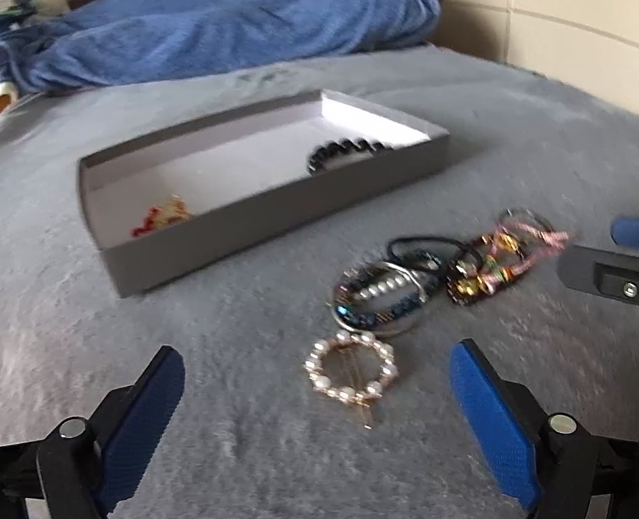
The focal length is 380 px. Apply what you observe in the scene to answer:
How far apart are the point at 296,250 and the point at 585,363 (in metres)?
0.18

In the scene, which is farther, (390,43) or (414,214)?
(390,43)

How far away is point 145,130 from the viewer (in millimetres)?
460

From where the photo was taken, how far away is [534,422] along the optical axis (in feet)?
0.22

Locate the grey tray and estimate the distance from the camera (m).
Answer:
(256, 218), 0.231 m

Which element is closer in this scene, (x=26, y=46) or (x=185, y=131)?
(x=185, y=131)

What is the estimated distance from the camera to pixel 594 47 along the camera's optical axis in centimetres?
92.2

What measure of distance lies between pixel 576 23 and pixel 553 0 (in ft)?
0.44

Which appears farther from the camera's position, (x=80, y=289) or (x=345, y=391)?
(x=80, y=289)

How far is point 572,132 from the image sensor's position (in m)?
0.43

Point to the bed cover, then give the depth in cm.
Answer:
(195, 518), 10.8 cm

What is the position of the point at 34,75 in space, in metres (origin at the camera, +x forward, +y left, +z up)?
(0.687, 0.746, 0.473)

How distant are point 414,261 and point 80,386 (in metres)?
0.20

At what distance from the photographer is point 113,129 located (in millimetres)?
477

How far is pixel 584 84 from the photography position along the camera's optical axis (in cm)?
103.8

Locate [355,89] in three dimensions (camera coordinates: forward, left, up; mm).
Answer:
(577, -59, 279)

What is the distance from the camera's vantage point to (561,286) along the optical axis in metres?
0.20

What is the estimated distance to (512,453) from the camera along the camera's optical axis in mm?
66

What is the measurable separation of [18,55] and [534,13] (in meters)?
1.78
